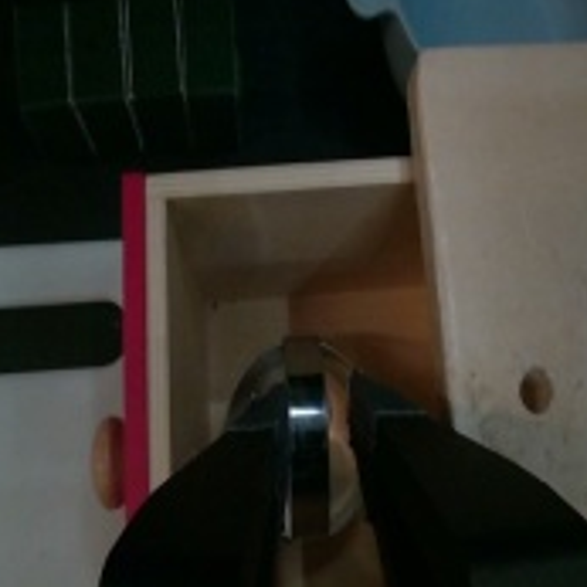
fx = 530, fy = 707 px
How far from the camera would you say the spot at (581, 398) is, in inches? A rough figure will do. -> 5 in from the camera.
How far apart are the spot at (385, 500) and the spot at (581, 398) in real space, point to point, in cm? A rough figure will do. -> I get 6 cm.
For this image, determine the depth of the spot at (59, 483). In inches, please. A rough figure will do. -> The spot at (59, 483) sits about 8 in away.
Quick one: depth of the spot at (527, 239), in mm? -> 138 mm, roughly.
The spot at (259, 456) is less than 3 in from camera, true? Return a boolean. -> False
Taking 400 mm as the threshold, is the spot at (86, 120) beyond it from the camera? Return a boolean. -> False
